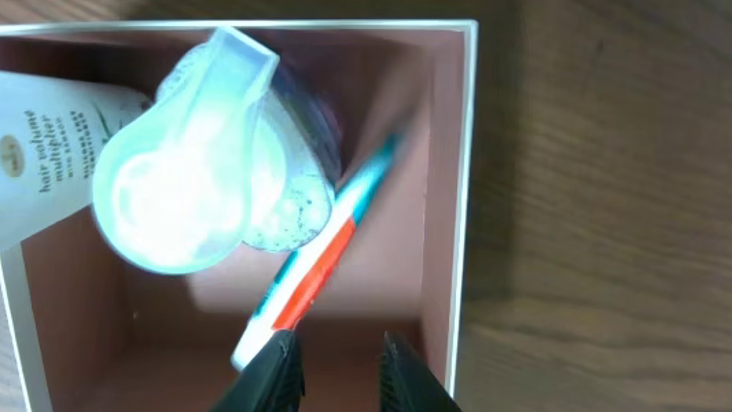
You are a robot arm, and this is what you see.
the surface at [110, 191] further than 10 centimetres from cam
(yes/no)
Yes
depth of the surface at [418, 188]
(in cm) No need to be exact.
Close to 26 centimetres.
how about the surface at [458, 106], is it farther than 39 centimetres from the camera
(yes/no)
No
Assess if the surface at [635, 327] is at a larger distance from the camera than the surface at [368, 72]. (yes/no)
Yes
Give the depth of the surface at [603, 6] relative to the camera. (in cm) No need to be exact.
It's about 24 centimetres away.
How far from the camera would you say the surface at [576, 188] is in cm? No need to be exact.
Estimated at 26 centimetres.
